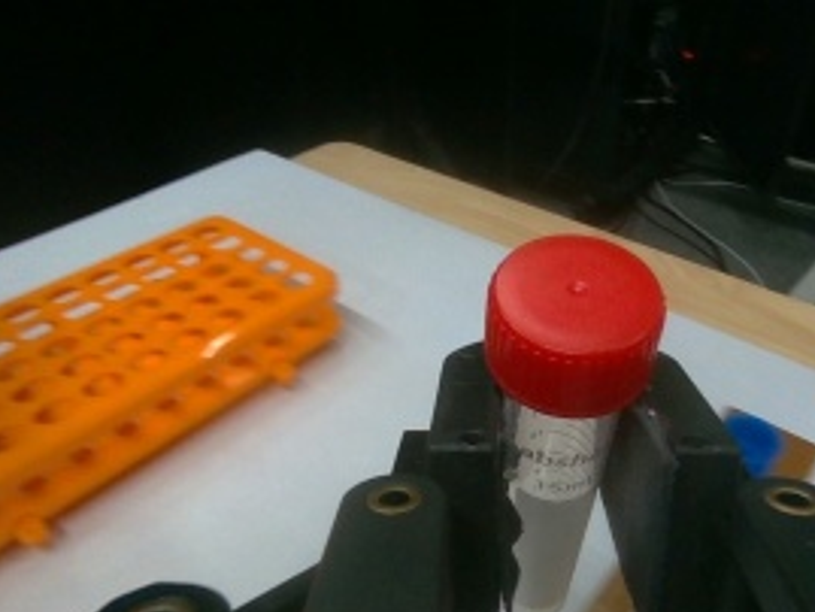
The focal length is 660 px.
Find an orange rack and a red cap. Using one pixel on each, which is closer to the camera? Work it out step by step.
Orange rack: pixel (19, 404), depth ≈ 29.1 cm
Red cap: pixel (574, 298), depth ≈ 6.8 cm
Compare the depths: 6.8 < 29.1
Closer: red cap
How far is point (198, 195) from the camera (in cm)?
55.3
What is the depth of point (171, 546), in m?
0.292
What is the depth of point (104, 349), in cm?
32.2
